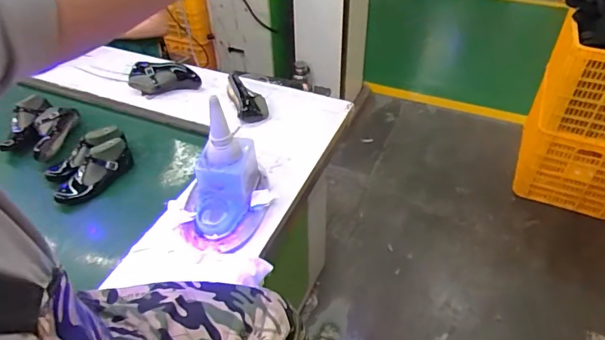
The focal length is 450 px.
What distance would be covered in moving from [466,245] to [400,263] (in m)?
0.316

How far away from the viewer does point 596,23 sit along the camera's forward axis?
1.652 meters

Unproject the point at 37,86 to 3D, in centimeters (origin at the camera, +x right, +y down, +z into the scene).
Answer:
(-85.0, -26.7, 145.3)

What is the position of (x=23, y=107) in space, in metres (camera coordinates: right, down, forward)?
(-0.779, -0.176, 1.266)

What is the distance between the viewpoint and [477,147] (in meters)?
2.292

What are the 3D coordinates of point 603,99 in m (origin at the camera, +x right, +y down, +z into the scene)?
(1.102, -0.257, 1.657)

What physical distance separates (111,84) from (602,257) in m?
1.949

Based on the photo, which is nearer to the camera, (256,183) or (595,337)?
(256,183)

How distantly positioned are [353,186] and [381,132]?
46.3 centimetres

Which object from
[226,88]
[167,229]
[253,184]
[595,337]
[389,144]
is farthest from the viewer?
[389,144]

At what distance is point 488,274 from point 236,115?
1202 millimetres

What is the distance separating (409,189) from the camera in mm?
2086

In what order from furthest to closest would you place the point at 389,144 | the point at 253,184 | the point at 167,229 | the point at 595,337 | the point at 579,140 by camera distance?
the point at 389,144, the point at 579,140, the point at 595,337, the point at 253,184, the point at 167,229

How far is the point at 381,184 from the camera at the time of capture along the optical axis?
6.879 ft

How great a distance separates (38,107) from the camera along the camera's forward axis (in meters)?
1.296

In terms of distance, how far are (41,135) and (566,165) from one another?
6.242 feet

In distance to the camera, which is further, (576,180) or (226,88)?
(576,180)

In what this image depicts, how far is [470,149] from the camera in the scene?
7.508ft

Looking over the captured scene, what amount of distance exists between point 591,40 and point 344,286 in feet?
4.249

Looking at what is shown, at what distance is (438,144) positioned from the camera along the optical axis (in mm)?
2332

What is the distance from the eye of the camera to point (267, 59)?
226.3 centimetres

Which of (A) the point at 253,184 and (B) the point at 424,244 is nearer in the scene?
(A) the point at 253,184

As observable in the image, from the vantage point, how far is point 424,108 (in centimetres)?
255.8
